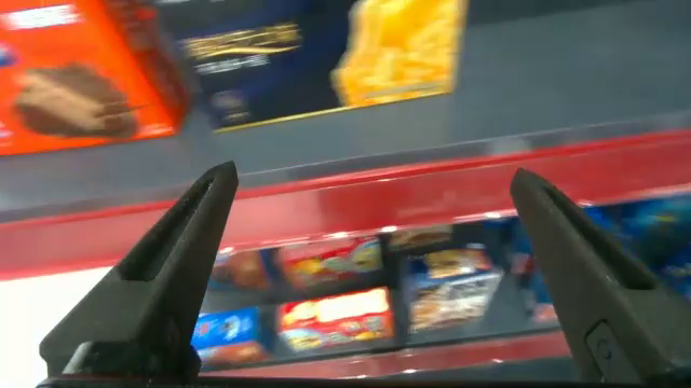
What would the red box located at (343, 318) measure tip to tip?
around 146 mm

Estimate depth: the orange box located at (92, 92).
around 206 mm

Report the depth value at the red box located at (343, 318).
around 455 mm

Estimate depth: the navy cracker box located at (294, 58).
around 197 mm

